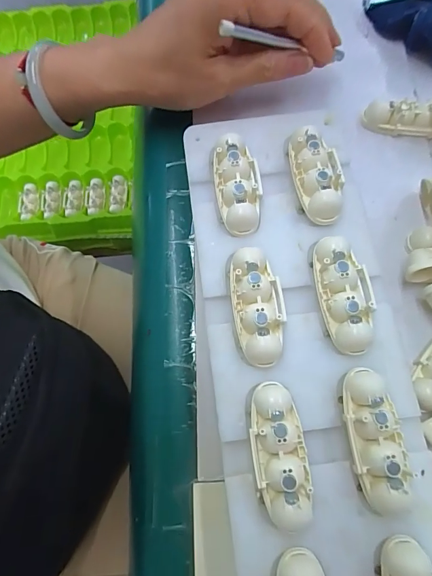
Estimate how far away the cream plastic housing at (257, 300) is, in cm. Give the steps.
Endpoints: (249, 247), (267, 367)
Actual size: about 6.3 cm
Size in pixels = sqrt((267 - 249)^2 + (367 - 247)^2) = 121 px
Focal length: about 380 px
Distance from the camera = focal length * actual size / size in pixels = 380 * 6.3 / 121 = 19.8 cm
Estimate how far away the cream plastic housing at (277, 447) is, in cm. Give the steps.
Endpoints: (266, 382), (293, 531)
Actual size: about 7.0 cm
Size in pixels = sqrt((293 - 266)^2 + (531 - 382)^2) = 151 px
Distance from the camera = focal length * actual size / size in pixels = 380 * 7.0 / 151 = 17.6 cm
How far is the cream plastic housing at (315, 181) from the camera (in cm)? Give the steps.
Endpoints: (303, 126), (331, 223)
Actual size: about 5.8 cm
Size in pixels = sqrt((331 - 303)^2 + (223 - 126)^2) = 101 px
Distance from the camera = focal length * actual size / size in pixels = 380 * 5.8 / 101 = 21.8 cm
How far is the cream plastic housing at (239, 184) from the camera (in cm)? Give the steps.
Endpoints: (228, 133), (245, 235)
Actual size: about 5.9 cm
Size in pixels = sqrt((245 - 228)^2 + (235 - 133)^2) = 103 px
Distance from the camera = focal length * actual size / size in pixels = 380 * 5.9 / 103 = 21.8 cm
